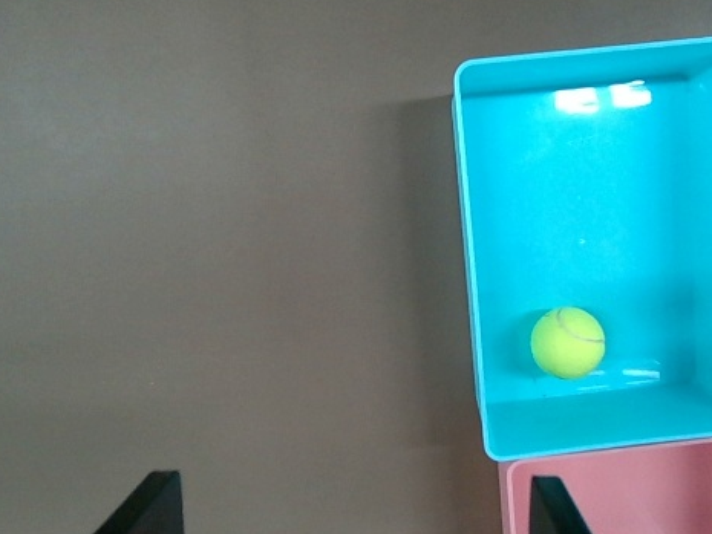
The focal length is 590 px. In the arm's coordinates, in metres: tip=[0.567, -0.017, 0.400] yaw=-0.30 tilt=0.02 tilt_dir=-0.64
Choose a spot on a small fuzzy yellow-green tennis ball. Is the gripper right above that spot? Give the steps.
Small fuzzy yellow-green tennis ball: at (567, 340)
Going straight down, the gripper lands at: (377, 284)
Offset right in the image ≈ 0.170 m
Offset up in the image ≈ -0.047 m
Image right, in the arm's axes = (cos(yaw), sin(yaw)) = (cos(-0.30), sin(-0.30)) = (0.955, -0.296)
Image up, in the arm's axes = (-sin(yaw), cos(yaw)) = (0.296, 0.955)
Move = offset right · image right + offset up · image up = 0.170 · (0.955, -0.296) + (-0.047) · (0.296, 0.955) = (0.148, -0.095) m
New position = tip + move = (0.567, -0.017) + (0.148, -0.095) = (0.715, -0.112) m
Distance to move = √(0.148² + (-0.095)²) = 0.176 m
Lined up (within 0.02 m)? 0.176 ≥ 0.02, so no
